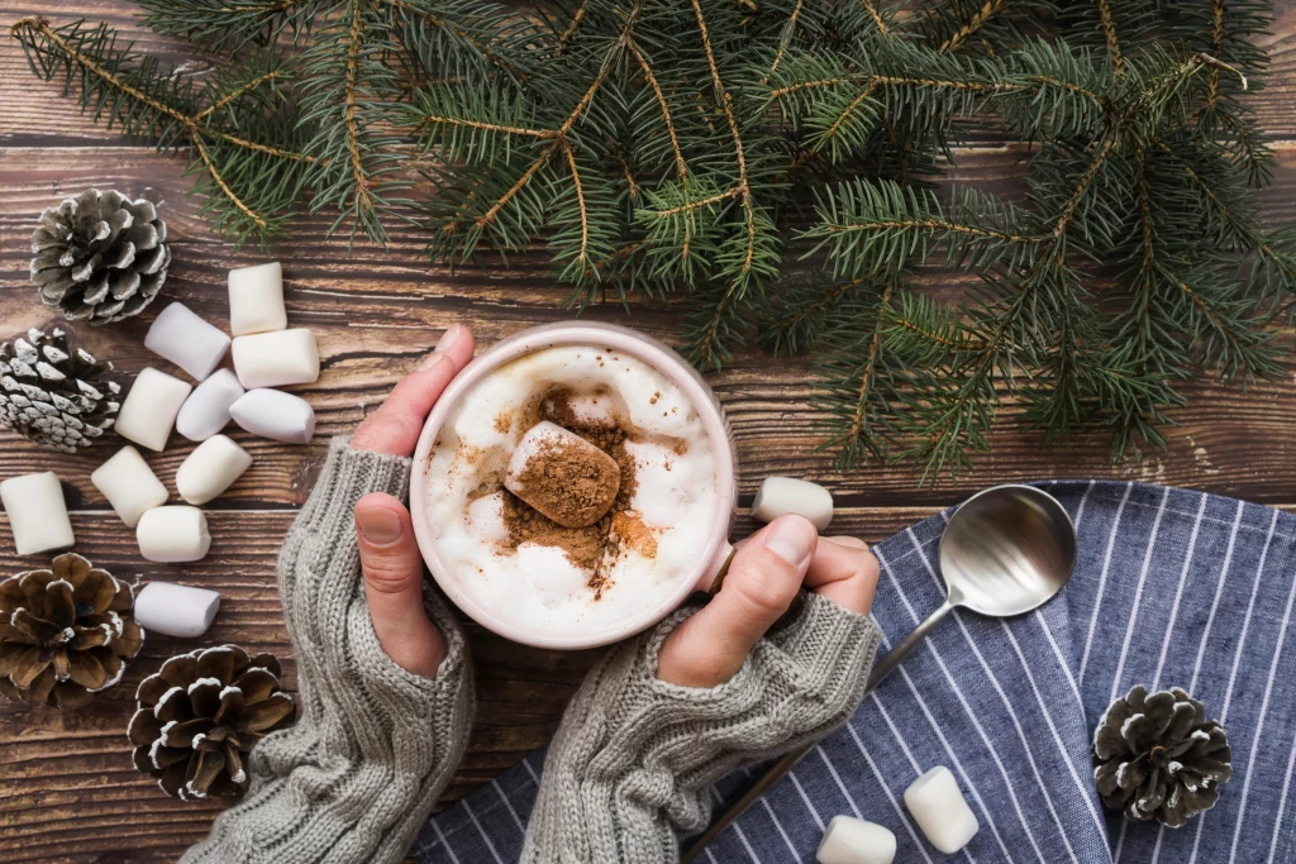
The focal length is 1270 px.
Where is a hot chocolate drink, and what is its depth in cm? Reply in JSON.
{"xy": [571, 488], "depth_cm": 39.5}
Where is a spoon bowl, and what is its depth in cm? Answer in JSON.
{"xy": [1008, 550], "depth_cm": 46.0}
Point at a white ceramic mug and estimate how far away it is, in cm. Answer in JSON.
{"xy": [628, 347], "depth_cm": 39.9}
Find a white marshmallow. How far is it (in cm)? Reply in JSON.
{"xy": [175, 609], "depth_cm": 45.8}
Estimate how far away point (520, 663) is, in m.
0.469
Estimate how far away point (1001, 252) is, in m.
0.423
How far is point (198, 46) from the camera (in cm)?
46.1
